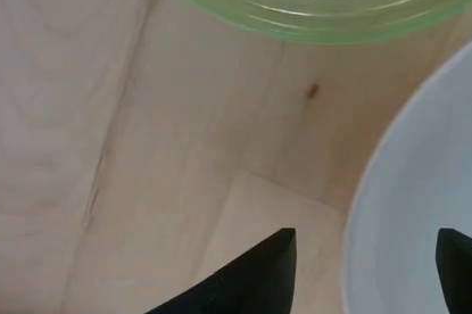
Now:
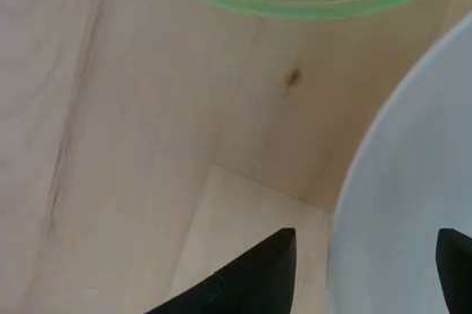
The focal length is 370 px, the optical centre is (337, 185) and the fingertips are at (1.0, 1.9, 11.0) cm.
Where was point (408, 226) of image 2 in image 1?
[414, 226]
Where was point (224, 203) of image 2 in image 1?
[247, 203]
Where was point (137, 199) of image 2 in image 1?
[168, 200]
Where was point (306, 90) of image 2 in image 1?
[324, 103]
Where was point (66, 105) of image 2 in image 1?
[109, 114]
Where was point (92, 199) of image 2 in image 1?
[128, 199]
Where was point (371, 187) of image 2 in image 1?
[381, 190]
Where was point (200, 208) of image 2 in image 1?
[225, 209]
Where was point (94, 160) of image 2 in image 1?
[132, 164]
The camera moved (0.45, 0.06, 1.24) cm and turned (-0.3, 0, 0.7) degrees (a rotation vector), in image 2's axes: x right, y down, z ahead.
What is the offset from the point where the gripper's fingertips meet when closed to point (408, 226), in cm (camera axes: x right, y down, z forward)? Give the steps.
Same point in image 1: (414, 226)
Lens distortion: small
With the camera's turn undone = (414, 226) rotated by (0.3, 0, -0.7) degrees = (414, 223)
Shift in x = 414 - 408 = 6 px, too small to triangulate
Depth by eye ≈ 12.1 cm
Right of the camera = (x - centre x) × depth / focal length = (408 - 337) × 12.1 / 370 = 2.3 cm
Down from the camera = (y - centre y) × depth / focal length = (226 - 185) × 12.1 / 370 = 1.3 cm
Offset = (right, down, depth) - fingertips = (2.3, 1.3, 12.1) - (1.0, 1.9, 11.0) = (1.3, -0.6, 1.1) cm
Would closing now pinch that exact spot? maybe
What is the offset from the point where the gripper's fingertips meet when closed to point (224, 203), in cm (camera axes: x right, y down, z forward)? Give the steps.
Same point in image 1: (247, 203)
Lens distortion: small
With the camera's turn undone = (247, 203) rotated by (0.3, 0, -0.7) degrees = (247, 202)
Shift in x = 247 - 224 = 23 px
Pixels from centre = 247 - 337 = -90 px
Depth = (focal length × move right - pixels from centre × move ahead) / shift = (370 × 0.45 - (-90) × 1.24) / 23 = (166.5 - (-111.6)) / 23 = 278.1 / 23 = 12.1 cm
Right of the camera = (x - centre x) × depth / focal length = (224 - 337) × 12.1 / 370 = -3.7 cm
Down from the camera = (y - centre y) × depth / focal length = (203 - 185) × 12.1 / 370 = 0.6 cm
Offset = (right, down, depth) - fingertips = (-3.7, 0.6, 12.1) - (1.0, 1.9, 11.0) = (-4.7, -1.3, 1.1) cm
Would closing now pinch that exact spot? no
